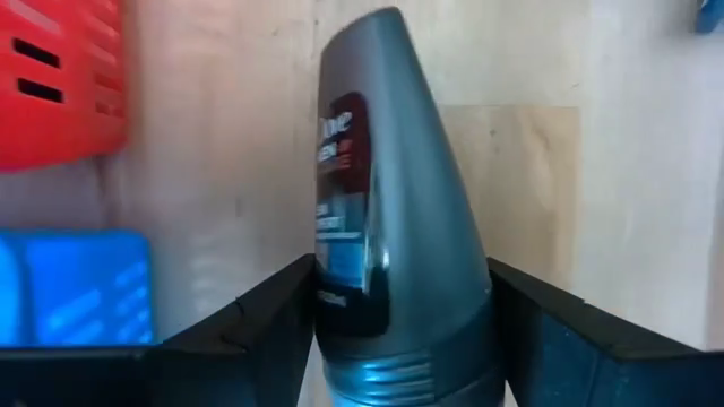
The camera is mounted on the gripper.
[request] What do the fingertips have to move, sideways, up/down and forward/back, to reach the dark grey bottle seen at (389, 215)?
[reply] Left 0.5 cm, up 2.7 cm and back 2.5 cm
